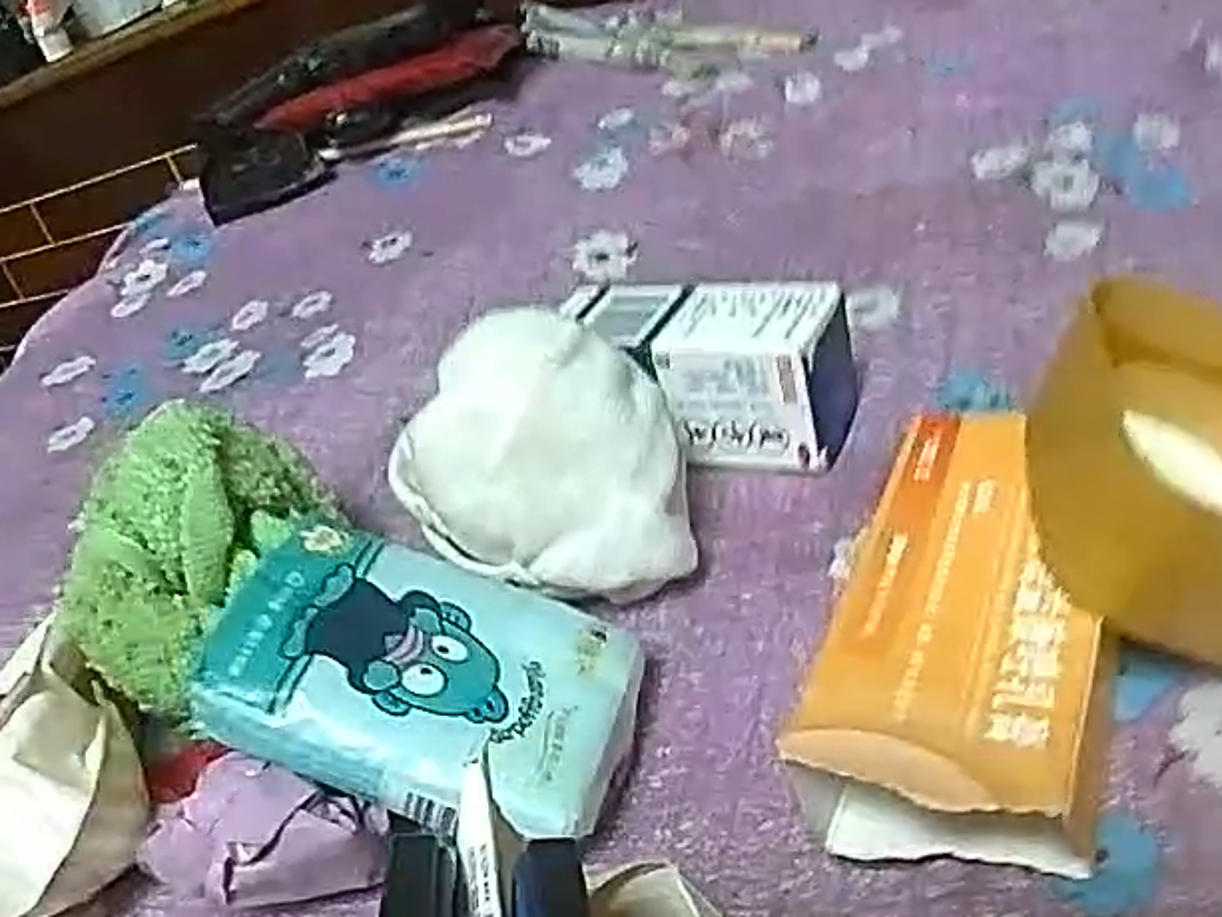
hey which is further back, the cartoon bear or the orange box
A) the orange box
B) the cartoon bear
B) the cartoon bear
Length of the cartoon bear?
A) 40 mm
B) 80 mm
A) 40 mm
